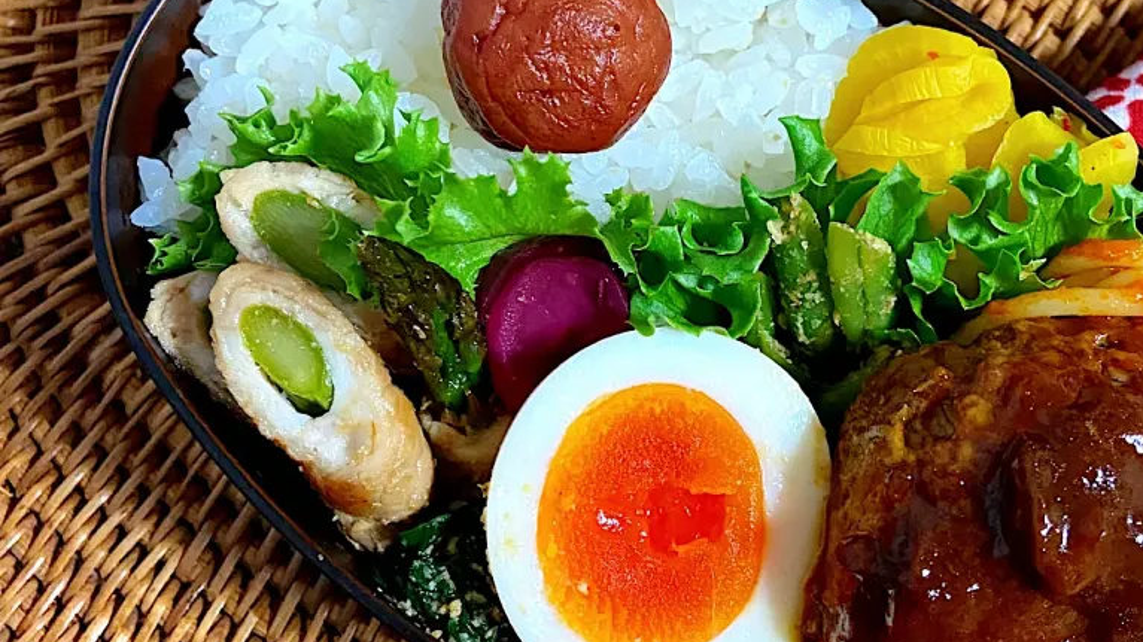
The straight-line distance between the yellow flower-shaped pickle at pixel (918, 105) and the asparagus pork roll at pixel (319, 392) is 0.092 metres.
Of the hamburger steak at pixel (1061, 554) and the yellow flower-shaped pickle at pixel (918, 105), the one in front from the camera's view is the hamburger steak.
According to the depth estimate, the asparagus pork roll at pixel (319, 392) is 0.260 metres from the camera.
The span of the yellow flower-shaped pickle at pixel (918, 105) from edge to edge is 0.027 metres.
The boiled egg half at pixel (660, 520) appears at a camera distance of 0.261 metres.
